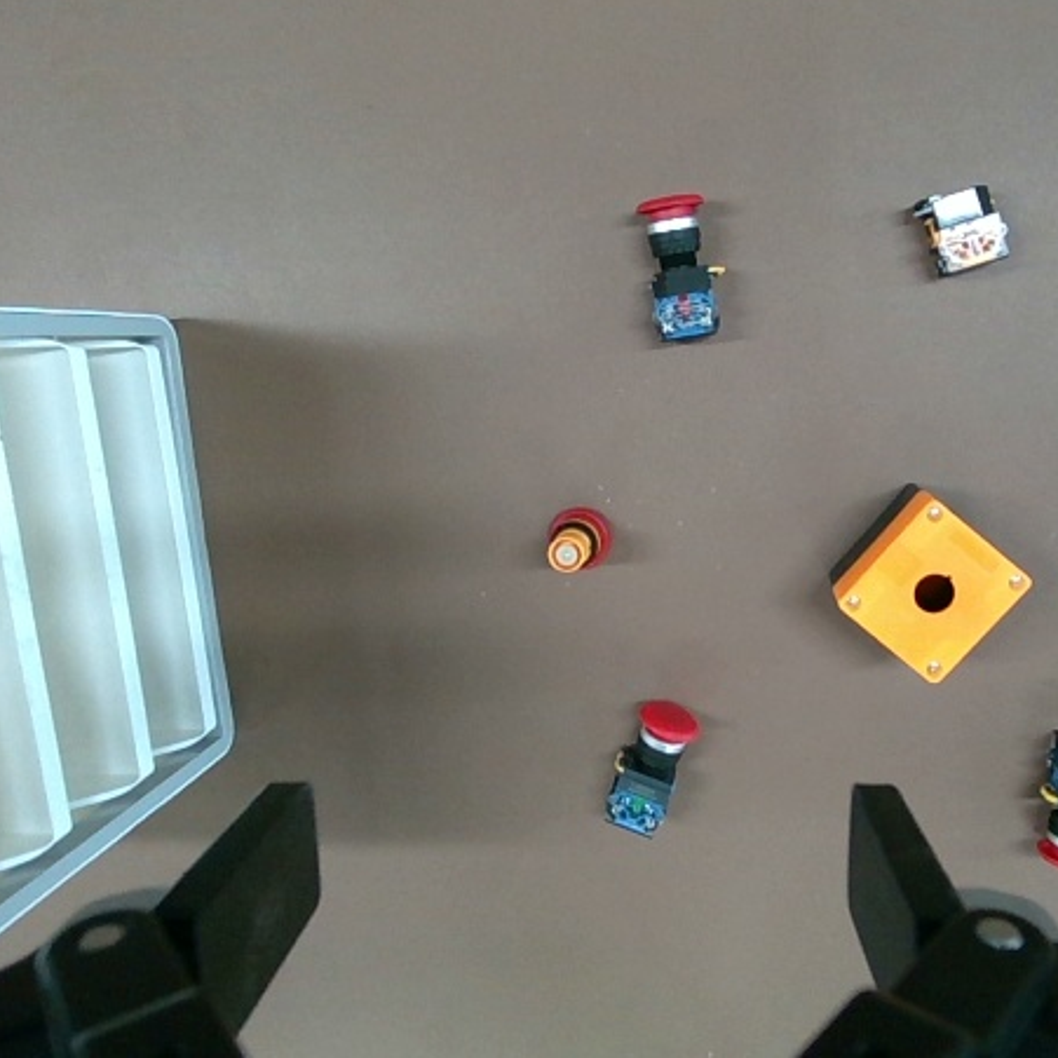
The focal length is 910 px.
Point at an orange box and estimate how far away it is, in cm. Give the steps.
Location: (920, 582)
Opposite edges: (867, 533), (984, 635)
Size in the image = √((984 - 867)² + (635 - 533)²) = 155 px
Actual size ≈ 8.2 cm
Distance from the camera = focal length · actual size / size in the image = 910 · 8.2 / 155 = 48.1 cm
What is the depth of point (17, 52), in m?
0.533
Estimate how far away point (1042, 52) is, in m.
0.488
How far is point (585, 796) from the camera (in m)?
0.587
